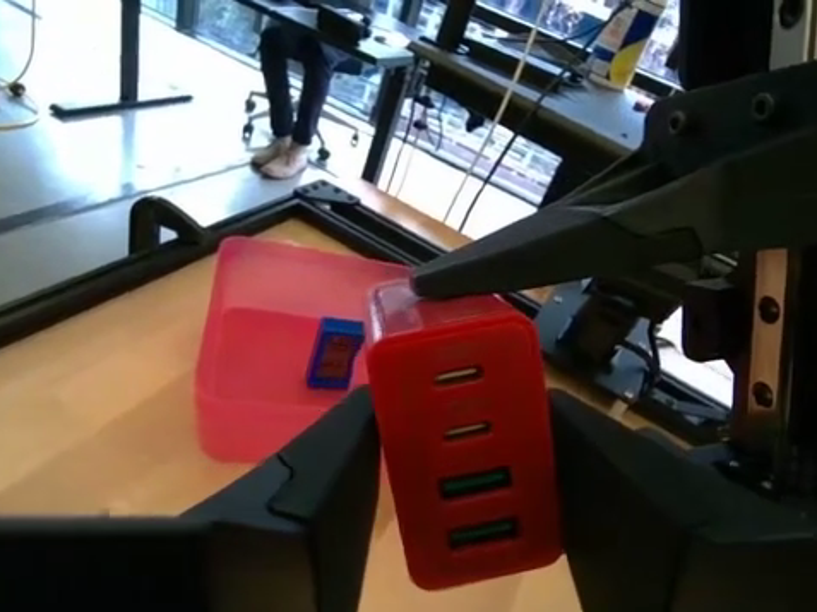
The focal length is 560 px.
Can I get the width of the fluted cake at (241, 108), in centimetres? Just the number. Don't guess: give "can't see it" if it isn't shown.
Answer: can't see it
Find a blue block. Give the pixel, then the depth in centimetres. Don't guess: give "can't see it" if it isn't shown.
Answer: (336, 350), 42.5 centimeters
